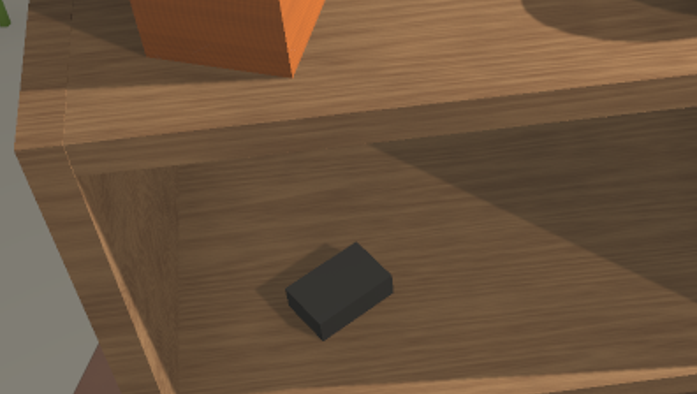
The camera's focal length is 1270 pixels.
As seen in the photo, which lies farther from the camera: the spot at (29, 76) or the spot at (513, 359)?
I think the spot at (513, 359).
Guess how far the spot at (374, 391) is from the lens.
Somewhere near 59.3cm.
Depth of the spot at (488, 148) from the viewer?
The depth is 68.4cm.
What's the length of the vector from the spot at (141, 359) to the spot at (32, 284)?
Straight line: 148.8cm.
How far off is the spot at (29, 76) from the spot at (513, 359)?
Close to 26.4cm.
